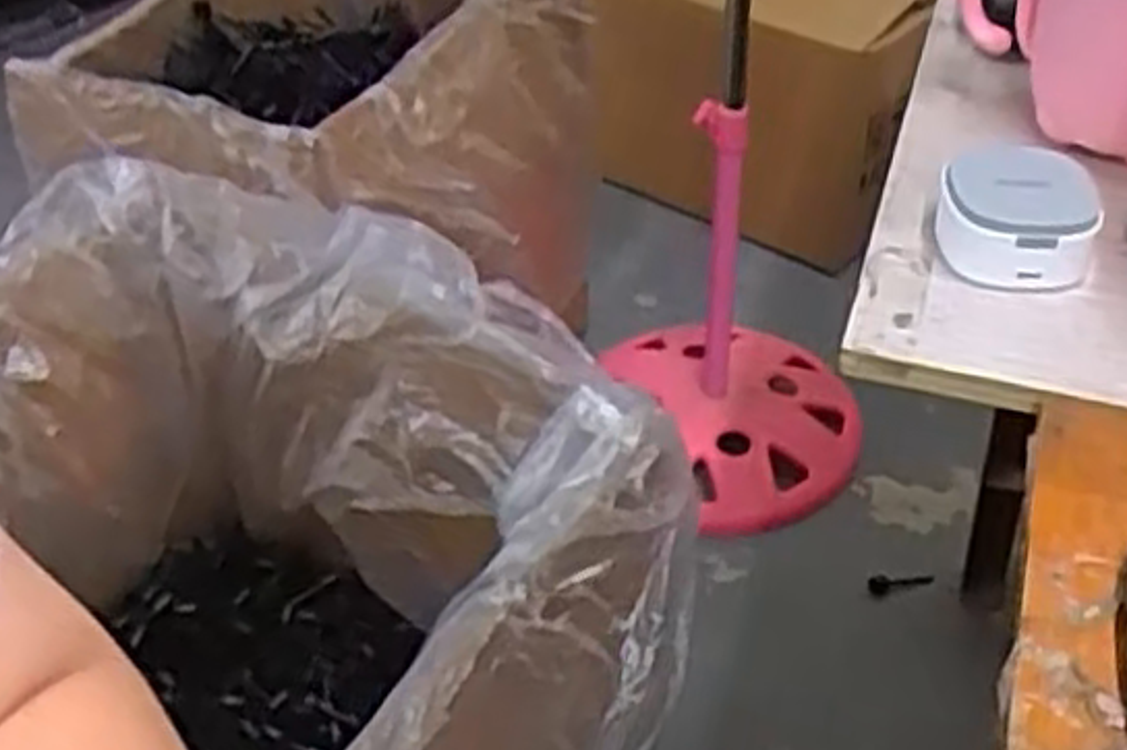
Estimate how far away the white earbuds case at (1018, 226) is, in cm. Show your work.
Edge pixels: (934, 217), (1103, 217)
True size ≈ 5.9 cm
Size in the image = 1103 - 934 = 169 px
Focal length ≈ 1390 px
Depth = focal length × true size / size in the image = 1390 × 5.9 / 169 = 48.5 cm
